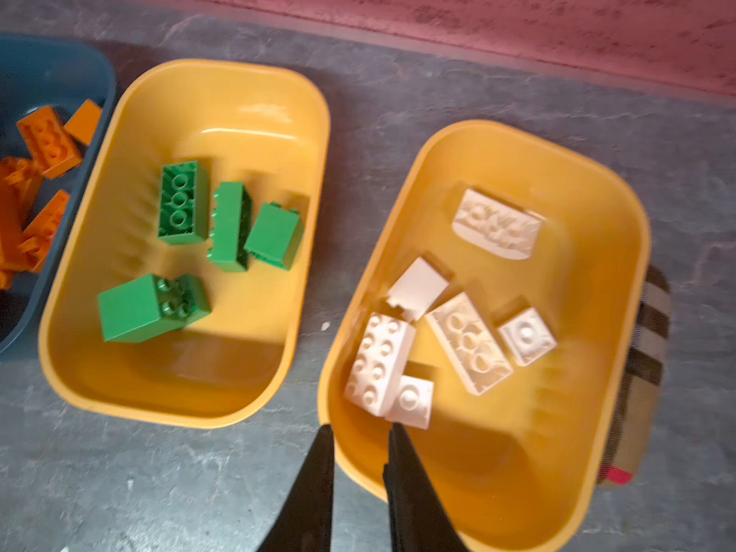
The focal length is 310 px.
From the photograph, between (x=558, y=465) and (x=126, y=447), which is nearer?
(x=558, y=465)

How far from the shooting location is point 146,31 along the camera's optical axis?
322mm

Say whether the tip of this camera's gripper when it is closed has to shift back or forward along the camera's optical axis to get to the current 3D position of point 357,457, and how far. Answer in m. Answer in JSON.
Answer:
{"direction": "forward", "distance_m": 0.094}

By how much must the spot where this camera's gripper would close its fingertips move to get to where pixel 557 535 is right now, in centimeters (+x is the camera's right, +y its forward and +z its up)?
(10.5, 7.8, -8.2)

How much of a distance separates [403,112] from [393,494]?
0.304 m

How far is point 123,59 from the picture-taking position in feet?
1.029

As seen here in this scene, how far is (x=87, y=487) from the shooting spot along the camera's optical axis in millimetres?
227

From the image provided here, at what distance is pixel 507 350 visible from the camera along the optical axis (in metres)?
0.259

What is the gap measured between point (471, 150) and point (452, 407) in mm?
191

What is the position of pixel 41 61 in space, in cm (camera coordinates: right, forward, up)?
(-28.6, 25.5, 17.5)

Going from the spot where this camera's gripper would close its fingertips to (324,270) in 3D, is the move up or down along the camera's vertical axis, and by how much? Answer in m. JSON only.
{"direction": "up", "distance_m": 0.054}

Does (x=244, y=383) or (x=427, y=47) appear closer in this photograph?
(x=244, y=383)

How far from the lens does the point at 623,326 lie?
0.656 feet

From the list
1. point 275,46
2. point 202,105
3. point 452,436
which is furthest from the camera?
point 275,46

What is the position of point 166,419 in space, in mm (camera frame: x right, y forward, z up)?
(-119, 180, -79)

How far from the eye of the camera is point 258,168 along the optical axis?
285mm

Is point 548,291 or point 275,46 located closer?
point 548,291

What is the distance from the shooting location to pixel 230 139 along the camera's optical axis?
0.289 m

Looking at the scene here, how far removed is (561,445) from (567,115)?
281mm

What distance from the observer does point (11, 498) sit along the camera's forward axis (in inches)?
8.81

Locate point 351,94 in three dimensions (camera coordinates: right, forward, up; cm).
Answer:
(-1.7, 31.1, 17.2)

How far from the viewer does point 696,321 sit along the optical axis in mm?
270

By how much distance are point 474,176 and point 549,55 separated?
185 mm

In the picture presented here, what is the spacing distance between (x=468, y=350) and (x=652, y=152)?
0.870 feet

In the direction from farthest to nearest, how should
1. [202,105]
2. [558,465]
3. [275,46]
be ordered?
[275,46]
[202,105]
[558,465]

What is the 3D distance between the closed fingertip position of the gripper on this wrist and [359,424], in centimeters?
13.8

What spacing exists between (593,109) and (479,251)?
7.41 inches
